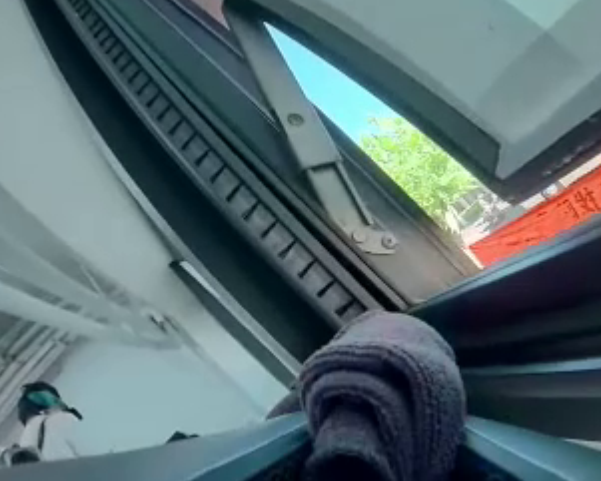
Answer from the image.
<question>What is the depth value of the point at (176, 146), in cm?</question>
<answer>18.6</answer>
<question>How much distance separates the camera from the cloth located at (380, 446), in cm?</question>
<answer>6.1</answer>
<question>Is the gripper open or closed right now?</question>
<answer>It is closed on a bunched-up cloth.</answer>
<question>What's the distance to the point at (330, 170) from the camera position, in cm?</question>
<answer>20.1</answer>
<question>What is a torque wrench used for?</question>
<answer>It is used to tighten bolts or nuts to a specific torque.</answer>
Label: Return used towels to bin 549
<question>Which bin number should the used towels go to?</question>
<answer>Bin 549</answer>
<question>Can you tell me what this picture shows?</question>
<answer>A gripper holds a dark cloth near what looks like the open door of a light-coloured vehicle, with a ribbed black strip, a metal hinge-like arm, and a green tree and a red banner outside.</answer>
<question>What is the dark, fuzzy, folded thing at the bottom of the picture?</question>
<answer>It is a dark grey-blue cloth that looks like a towel.</answer>
